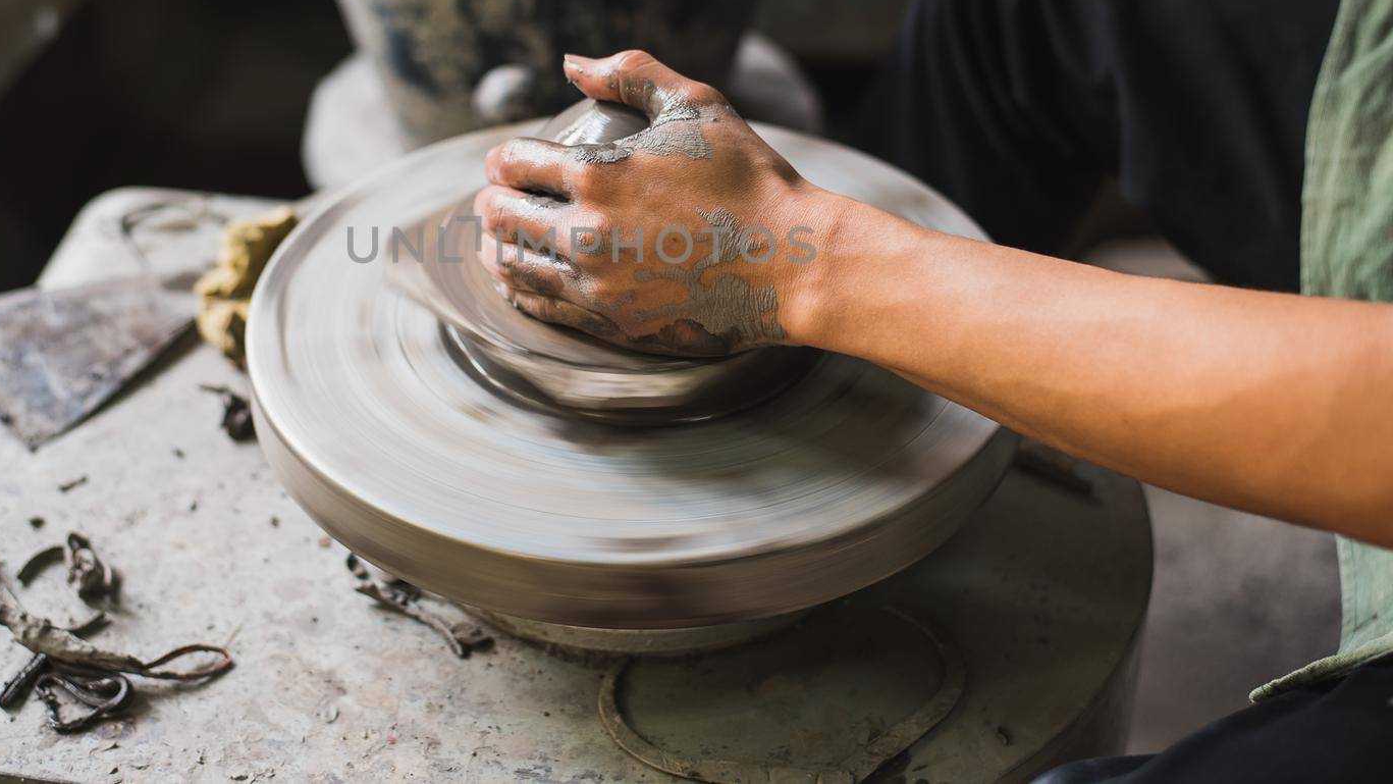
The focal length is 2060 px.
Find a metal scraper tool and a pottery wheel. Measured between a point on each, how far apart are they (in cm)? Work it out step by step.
Metal scraper tool: at (58, 348), depth ≈ 92.9 cm
Pottery wheel: at (574, 470), depth ≈ 74.8 cm
Offset across the image ≈ 23.5 cm
Depth offset = 92.9 - 74.8 = 18.1 cm
Distance = √(offset across the image² + depth offset²) = √(23.5² + 18.1²) = 29.7 cm
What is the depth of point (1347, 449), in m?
0.65
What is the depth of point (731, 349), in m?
0.75
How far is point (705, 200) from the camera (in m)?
0.73
